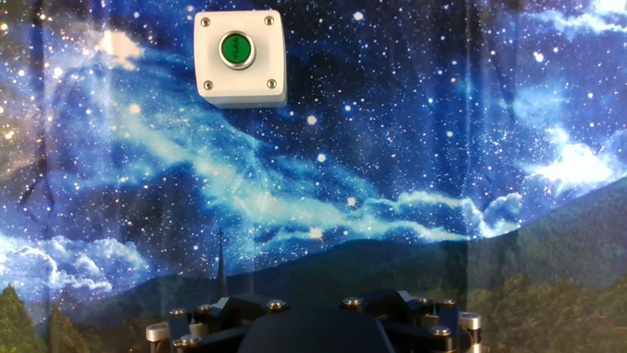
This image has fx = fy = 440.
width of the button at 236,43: 0.027 metres.
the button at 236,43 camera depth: 0.357 metres.
